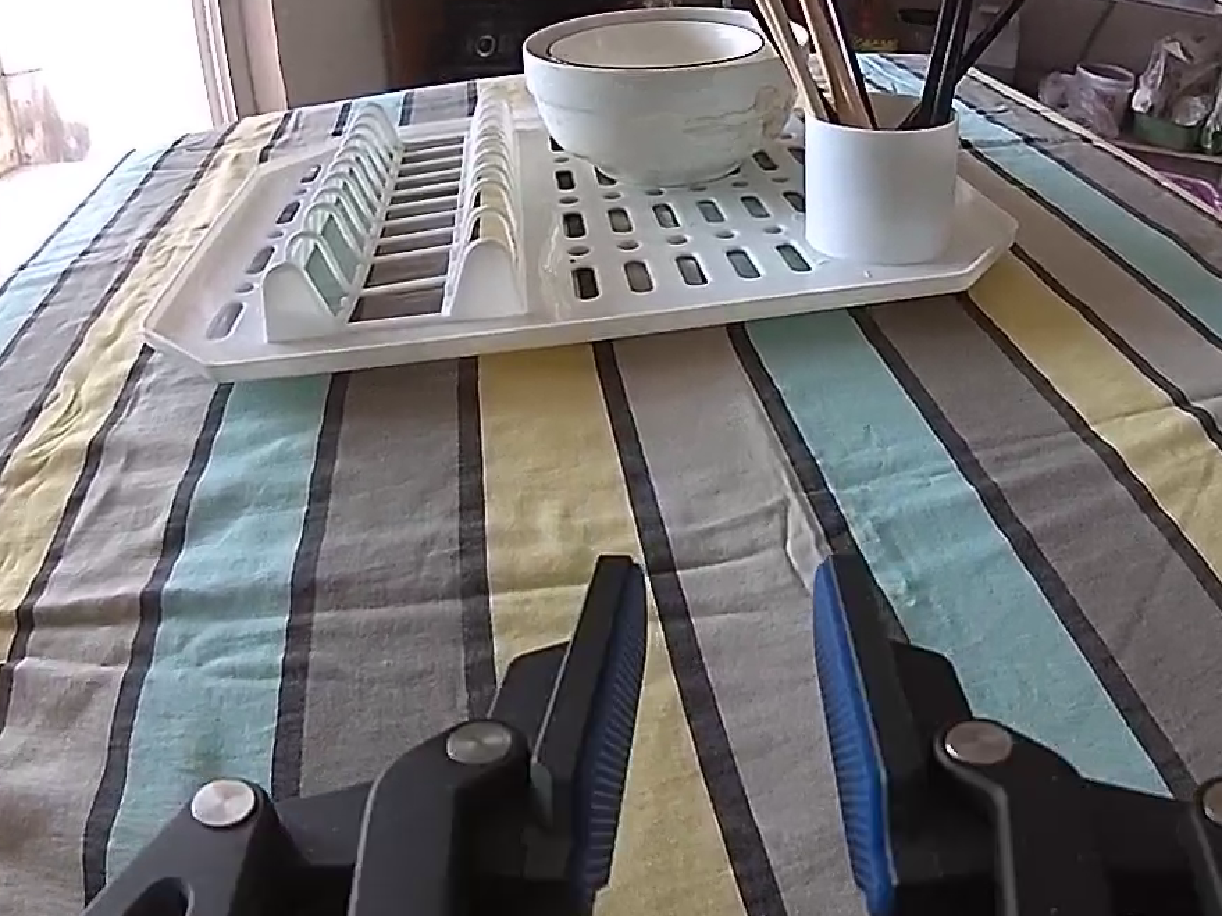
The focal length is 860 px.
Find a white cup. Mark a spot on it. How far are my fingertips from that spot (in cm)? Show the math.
Where the fingertips would meet: pixel (734, 583), depth ≈ 13.1 cm
White cup: pixel (882, 186), depth ≈ 34.3 cm
Forward = object depth − fingertip depth = 34.3 − 13.1 = 21.2 cm
Right of the fingertips ≈ 6.0 cm
Down from the fingertips ≈ -10.6 cm
Distance = √(forward² + right² + down²) = √(21.2² + 6.0² + (-10.6)²) = 24.4 cm
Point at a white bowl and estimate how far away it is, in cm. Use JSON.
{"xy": [649, 92], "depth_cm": 38.6}
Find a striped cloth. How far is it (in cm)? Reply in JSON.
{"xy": [1182, 526], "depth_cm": 24.4}
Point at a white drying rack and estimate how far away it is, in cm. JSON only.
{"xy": [380, 243], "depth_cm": 39.4}
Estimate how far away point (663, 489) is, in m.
0.259
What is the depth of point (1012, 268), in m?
0.390
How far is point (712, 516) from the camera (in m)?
0.249
